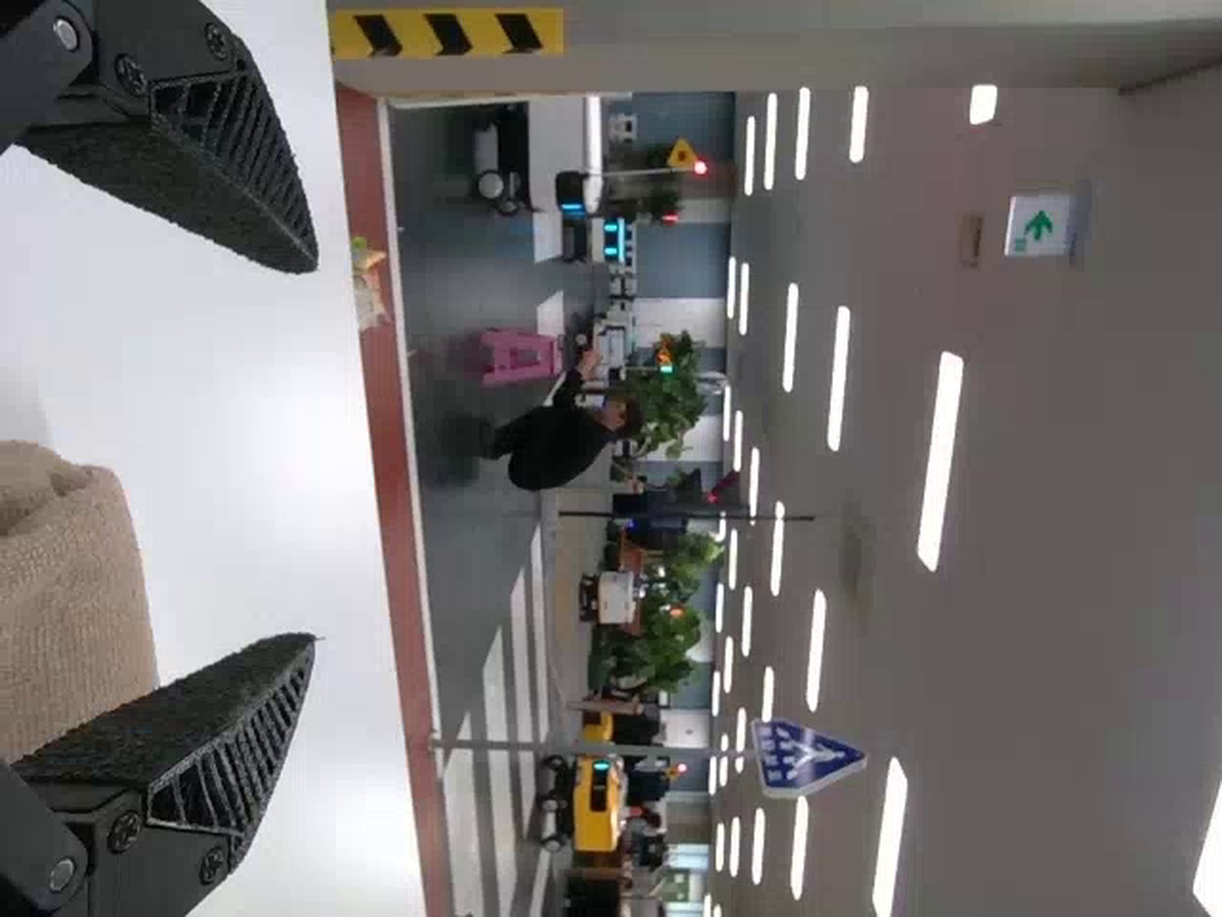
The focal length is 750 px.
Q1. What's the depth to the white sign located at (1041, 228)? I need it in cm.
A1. Maybe 288 centimetres.

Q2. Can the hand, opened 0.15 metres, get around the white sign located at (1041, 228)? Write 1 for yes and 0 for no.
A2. 0

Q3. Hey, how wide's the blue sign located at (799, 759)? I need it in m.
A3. Somewhere near 0.49 metres.

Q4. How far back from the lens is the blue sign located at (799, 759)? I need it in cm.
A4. It's roughly 340 centimetres from the lens.

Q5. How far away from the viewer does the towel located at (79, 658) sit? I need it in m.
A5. Close to 0.24 metres.

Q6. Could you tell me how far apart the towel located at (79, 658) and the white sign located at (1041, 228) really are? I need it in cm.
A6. I'd say 336 centimetres.

